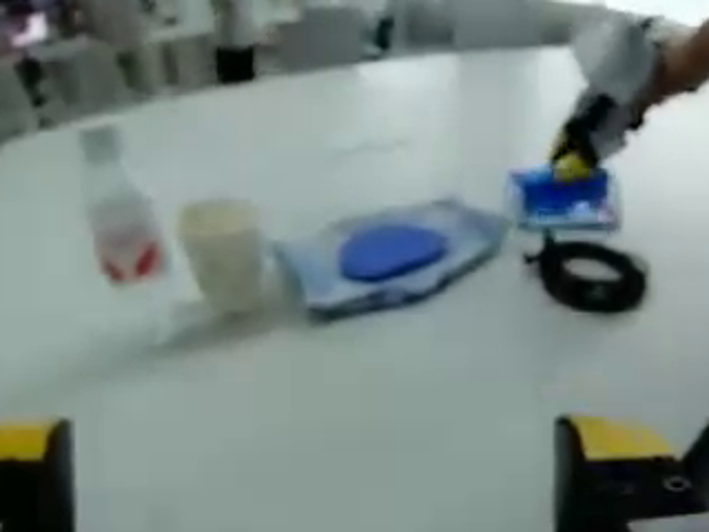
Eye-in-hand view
length of the paper cup - 96 millimeters
the paper cup measured width - 59 millimeters
lens-to-paper cup distance - 342 millimeters
